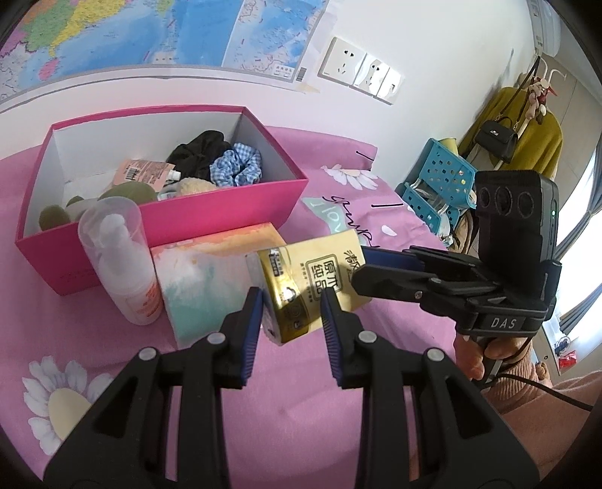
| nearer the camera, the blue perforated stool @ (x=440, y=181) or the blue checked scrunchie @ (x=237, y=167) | the blue checked scrunchie |
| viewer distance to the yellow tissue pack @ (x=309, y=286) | 112 mm |
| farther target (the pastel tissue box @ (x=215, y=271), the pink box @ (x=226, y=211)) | the pink box |
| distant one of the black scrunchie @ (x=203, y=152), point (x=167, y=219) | the black scrunchie @ (x=203, y=152) |
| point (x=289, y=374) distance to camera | 181 mm |
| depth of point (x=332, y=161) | 507 mm |
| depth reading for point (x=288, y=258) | 111 mm |
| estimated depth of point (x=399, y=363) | 56 mm |
